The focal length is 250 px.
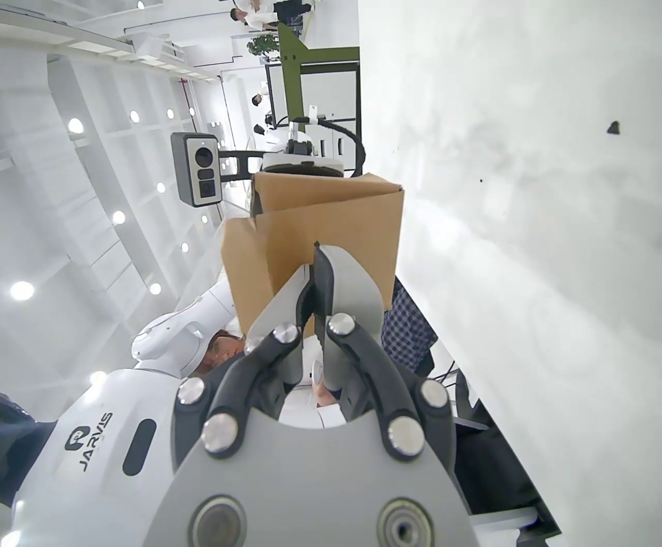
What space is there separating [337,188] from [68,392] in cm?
486.7

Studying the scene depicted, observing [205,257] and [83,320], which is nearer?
[83,320]

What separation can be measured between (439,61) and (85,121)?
5.481m

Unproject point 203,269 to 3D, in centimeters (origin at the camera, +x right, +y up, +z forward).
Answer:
(-299.1, -11.4, 607.2)

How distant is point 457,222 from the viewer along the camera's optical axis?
0.951 feet

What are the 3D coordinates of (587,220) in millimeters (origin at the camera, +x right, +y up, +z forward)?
(174, 29, 147)

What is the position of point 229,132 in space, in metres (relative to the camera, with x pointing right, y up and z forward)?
(-2.467, 3.461, 6.327)

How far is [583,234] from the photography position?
5.93 inches

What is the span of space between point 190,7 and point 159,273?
4.554m

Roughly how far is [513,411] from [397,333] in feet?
1.693

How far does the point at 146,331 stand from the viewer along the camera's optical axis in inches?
20.30

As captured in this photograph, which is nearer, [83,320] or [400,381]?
[400,381]

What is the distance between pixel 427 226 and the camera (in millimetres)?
360

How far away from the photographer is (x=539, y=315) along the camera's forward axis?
0.640 feet

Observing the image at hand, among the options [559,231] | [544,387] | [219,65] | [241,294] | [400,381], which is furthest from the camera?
[219,65]

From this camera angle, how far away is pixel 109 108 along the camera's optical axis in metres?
3.899

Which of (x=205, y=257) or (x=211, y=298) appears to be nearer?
(x=211, y=298)

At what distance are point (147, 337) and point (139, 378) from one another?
0.440 ft

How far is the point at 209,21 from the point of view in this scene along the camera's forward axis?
376.1 centimetres

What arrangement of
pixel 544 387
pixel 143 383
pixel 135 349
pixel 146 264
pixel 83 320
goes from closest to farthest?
1. pixel 544 387
2. pixel 143 383
3. pixel 135 349
4. pixel 83 320
5. pixel 146 264

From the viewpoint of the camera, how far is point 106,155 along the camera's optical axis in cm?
380.1

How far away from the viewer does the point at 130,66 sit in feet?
14.127

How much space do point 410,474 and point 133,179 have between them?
576.4cm
